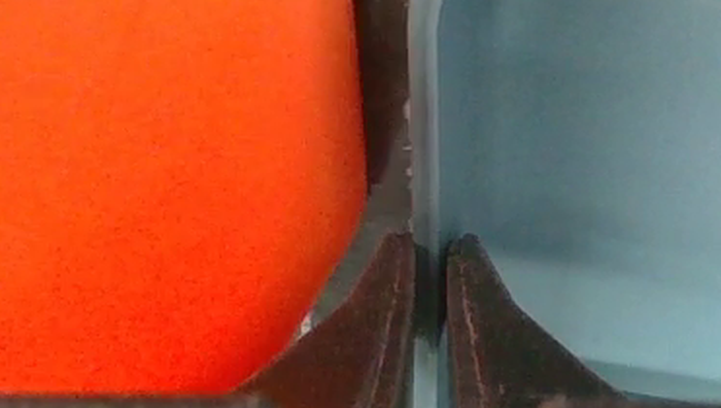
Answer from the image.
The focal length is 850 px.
The spot at column 467, row 111 lies at roughly 0.147m from the camera.
The image puts the spot at column 362, row 203 at a depth of 0.167m.
Between the spot at column 276, row 0 and the spot at column 706, row 342, the one lying at greater depth is the spot at column 706, row 342.
From the spot at column 379, row 222 to the spot at column 362, row 249 it is 0.008m.
The distance between the lens and the spot at column 362, row 249 is 0.177m.
